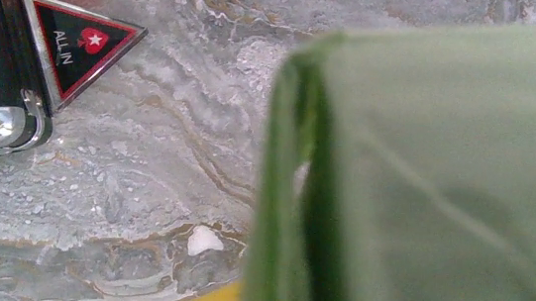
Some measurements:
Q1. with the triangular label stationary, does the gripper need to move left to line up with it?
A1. Yes.

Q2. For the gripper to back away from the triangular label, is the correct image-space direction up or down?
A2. Down.

